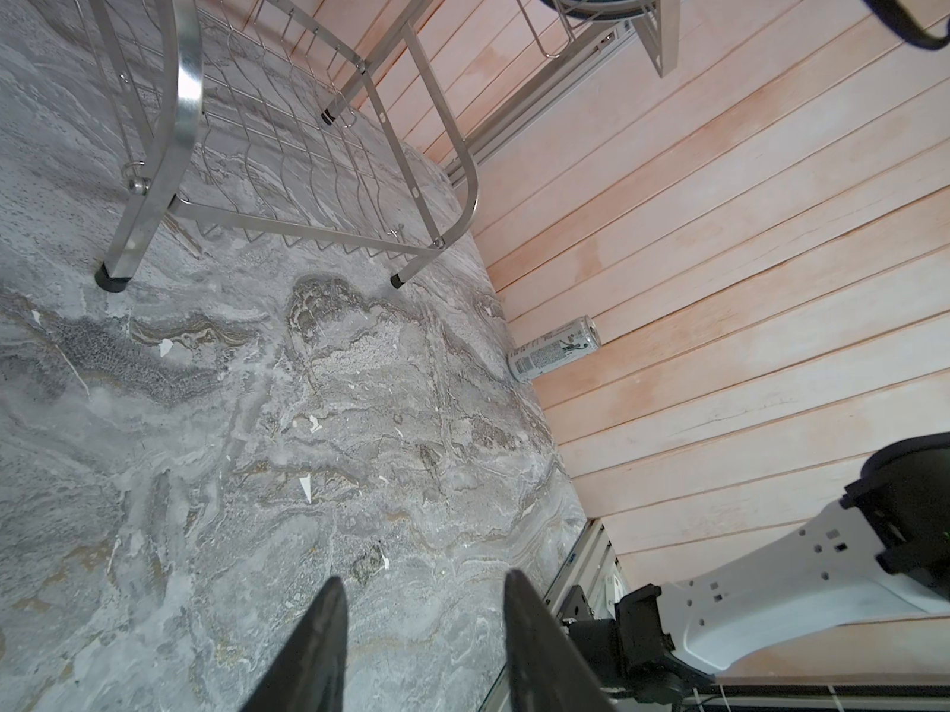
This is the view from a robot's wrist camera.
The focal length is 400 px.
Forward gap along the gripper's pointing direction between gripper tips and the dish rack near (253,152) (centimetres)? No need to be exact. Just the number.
39
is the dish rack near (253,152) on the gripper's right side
no
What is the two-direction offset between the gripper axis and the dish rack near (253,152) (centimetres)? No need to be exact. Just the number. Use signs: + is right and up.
[-17, 9]
